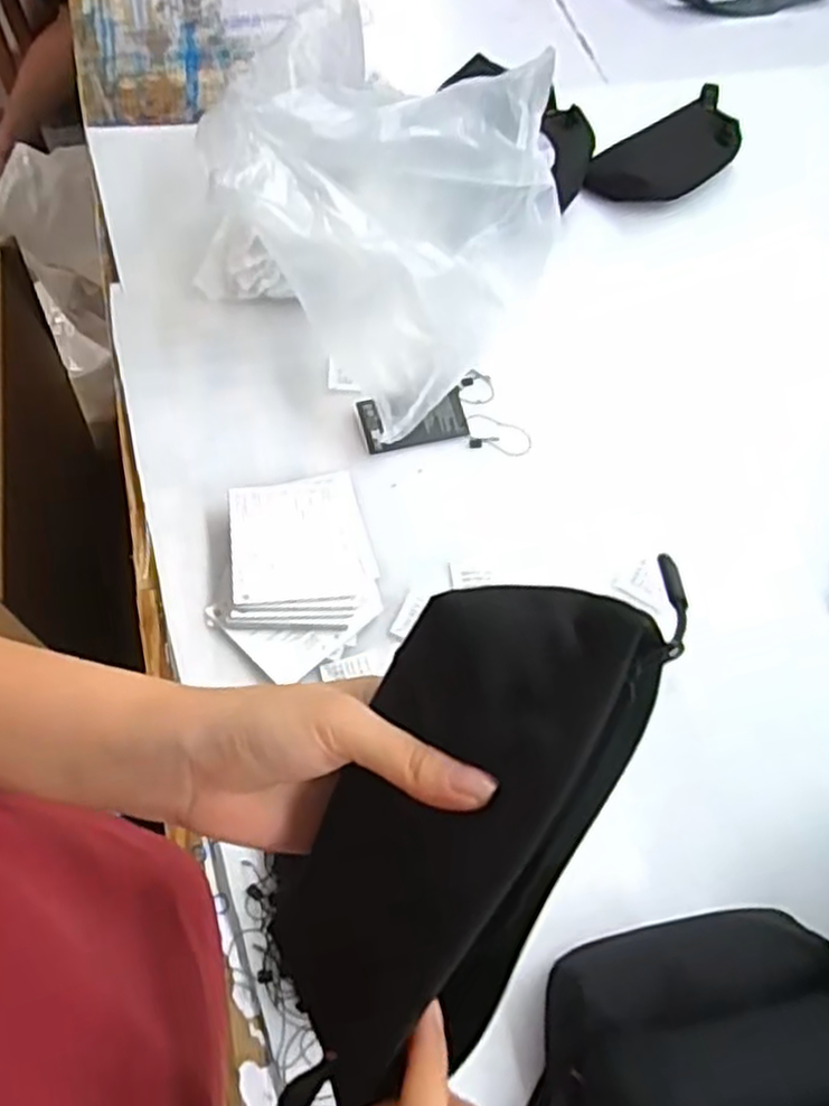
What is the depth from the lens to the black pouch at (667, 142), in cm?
88.1
